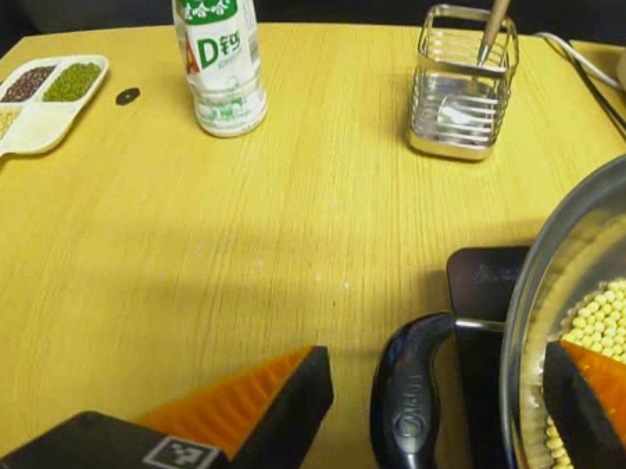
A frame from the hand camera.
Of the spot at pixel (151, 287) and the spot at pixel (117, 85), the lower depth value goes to the spot at pixel (151, 287).
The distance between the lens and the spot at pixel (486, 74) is 27.7cm.
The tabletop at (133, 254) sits 32.0cm from the camera.
